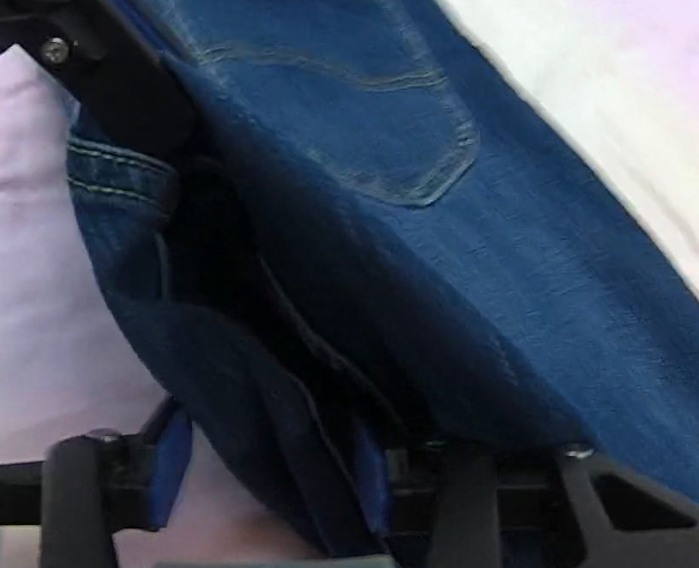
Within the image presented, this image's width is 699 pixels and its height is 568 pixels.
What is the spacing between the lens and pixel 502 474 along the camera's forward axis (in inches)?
3.66

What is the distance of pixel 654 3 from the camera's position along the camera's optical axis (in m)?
0.52

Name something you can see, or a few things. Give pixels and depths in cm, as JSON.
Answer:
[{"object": "jeans", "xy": [366, 108], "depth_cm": 28.3}]

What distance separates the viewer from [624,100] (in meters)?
0.39

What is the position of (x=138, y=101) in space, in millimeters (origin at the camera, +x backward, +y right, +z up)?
(-134, -46, 40)

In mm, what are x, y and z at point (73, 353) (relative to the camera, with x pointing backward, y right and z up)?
(-192, -87, -23)

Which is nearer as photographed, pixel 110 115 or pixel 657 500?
pixel 657 500

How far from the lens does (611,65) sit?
41.3 centimetres

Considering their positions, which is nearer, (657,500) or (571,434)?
(657,500)

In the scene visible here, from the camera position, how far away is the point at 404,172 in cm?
26.4

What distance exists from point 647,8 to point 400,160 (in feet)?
1.30

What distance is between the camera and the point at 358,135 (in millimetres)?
270

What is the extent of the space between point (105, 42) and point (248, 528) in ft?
0.42

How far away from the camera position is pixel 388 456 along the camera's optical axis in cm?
9.8

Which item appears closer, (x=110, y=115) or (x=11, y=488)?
(x=11, y=488)

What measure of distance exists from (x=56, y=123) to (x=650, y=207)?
0.30 meters

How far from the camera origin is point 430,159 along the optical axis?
273 millimetres

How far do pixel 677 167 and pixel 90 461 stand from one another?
1.228ft
